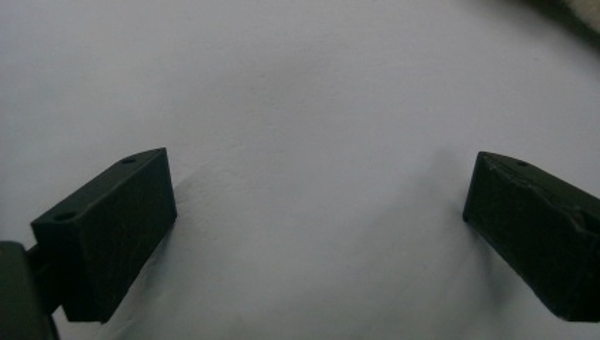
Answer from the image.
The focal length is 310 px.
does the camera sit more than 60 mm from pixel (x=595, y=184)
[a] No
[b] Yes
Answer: [b] Yes
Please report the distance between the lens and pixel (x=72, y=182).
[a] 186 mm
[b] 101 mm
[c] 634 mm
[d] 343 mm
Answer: [b] 101 mm
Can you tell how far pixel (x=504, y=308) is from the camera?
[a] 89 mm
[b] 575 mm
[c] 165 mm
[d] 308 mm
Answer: [a] 89 mm
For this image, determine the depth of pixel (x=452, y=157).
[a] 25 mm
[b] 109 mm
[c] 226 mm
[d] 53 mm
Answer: [b] 109 mm
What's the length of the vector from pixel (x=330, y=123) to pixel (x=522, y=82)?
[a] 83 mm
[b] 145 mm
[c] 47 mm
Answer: [a] 83 mm
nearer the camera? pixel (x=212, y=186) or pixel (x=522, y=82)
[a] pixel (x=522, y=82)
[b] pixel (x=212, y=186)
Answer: [b] pixel (x=212, y=186)
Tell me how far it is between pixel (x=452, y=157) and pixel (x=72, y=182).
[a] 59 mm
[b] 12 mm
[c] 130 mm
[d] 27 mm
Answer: [c] 130 mm
